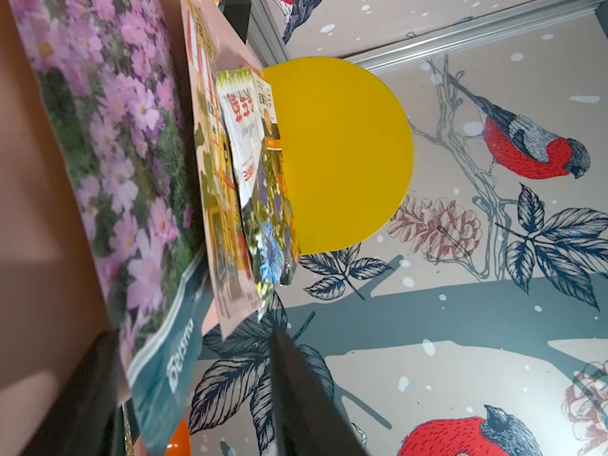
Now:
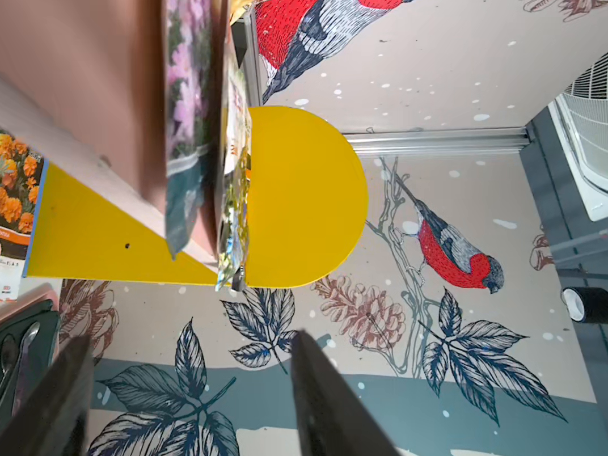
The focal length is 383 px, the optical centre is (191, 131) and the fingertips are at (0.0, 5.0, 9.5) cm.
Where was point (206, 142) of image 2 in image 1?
[193, 255]
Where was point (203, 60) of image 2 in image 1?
[171, 167]
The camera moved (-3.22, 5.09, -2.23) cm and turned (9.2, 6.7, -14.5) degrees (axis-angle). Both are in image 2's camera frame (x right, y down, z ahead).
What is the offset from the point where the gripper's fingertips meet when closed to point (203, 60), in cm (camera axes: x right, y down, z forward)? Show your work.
Match in image 1: (171, 167)
Lens distortion: small
Without the rotation = (171, 167) rotated by (-9.2, -6.7, 14.5) degrees = (108, 219)
Parallax in y = 219 − 60 = 159 px
Pixels from centre = 219 − 131 = 88 px
Depth = (focal length × move down − pixels from centre × move ahead) ÷ parallax = (383 × 5.09 − 88 × (-2.23)) ÷ 159 = (1949.47 − (-196.24)) ÷ 159 = 2145.71 ÷ 159 = 13.5 cm
Right of the camera ≈ 0.4 cm
Down from the camera ≈ -2.3 cm
From the fingertips = (right, down, depth) − fingertips = (0.4, -2.3, 13.5) − (0.0, 5.0, 9.5) = (0.4, -7.3, 4.0) cm
Would the fingertips close on that exact spot? no
